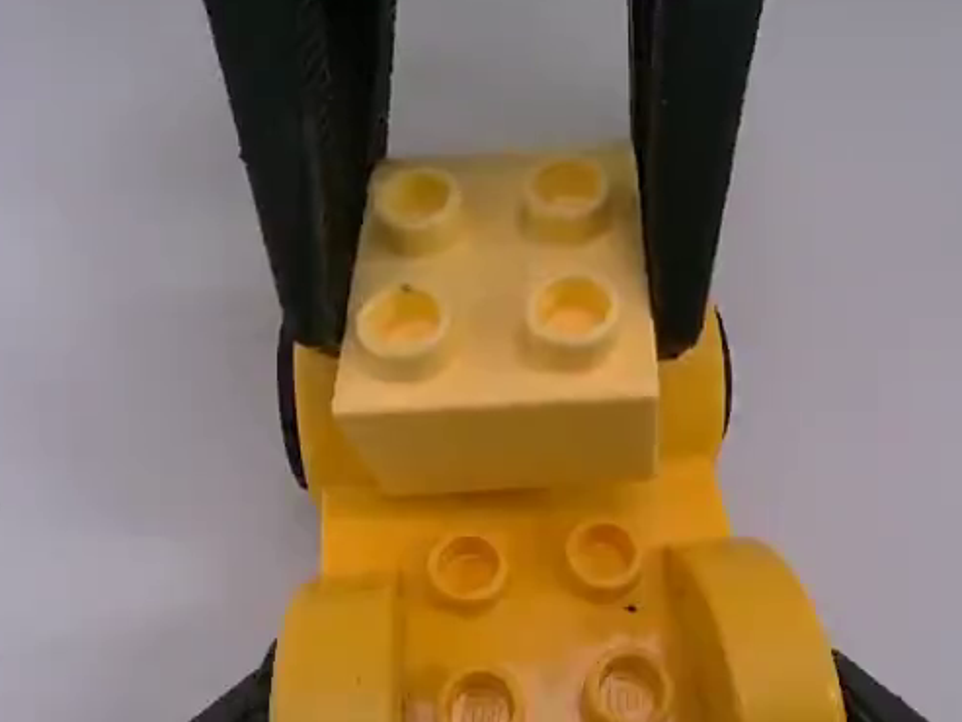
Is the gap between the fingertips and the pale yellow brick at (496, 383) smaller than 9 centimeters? Yes.
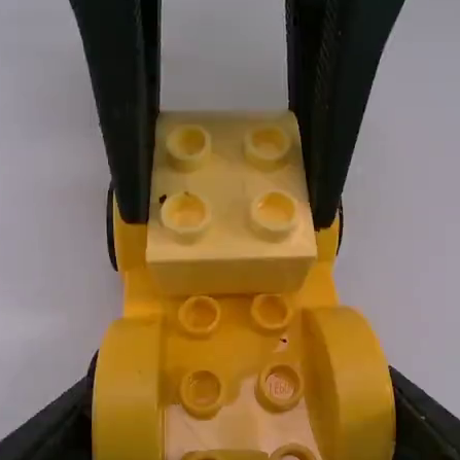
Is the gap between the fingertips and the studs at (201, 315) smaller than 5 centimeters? Yes.
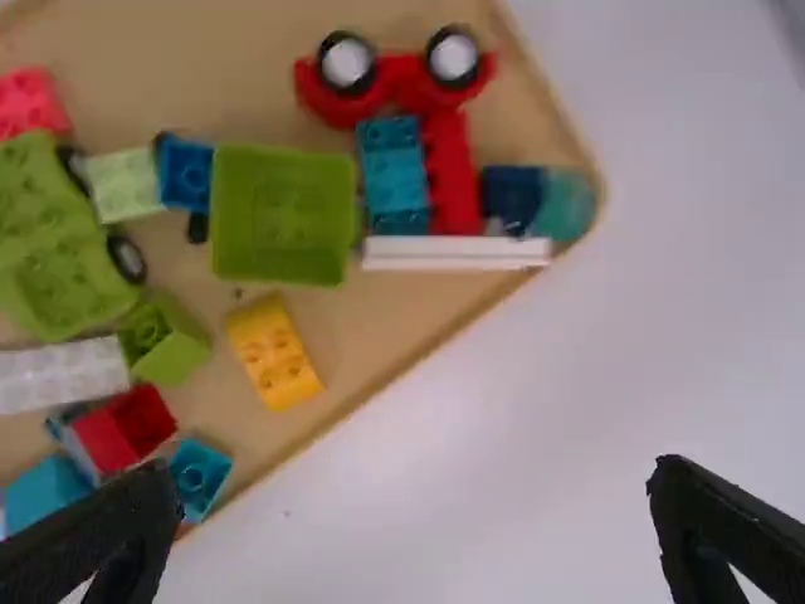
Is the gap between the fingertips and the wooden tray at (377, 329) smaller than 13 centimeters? No.
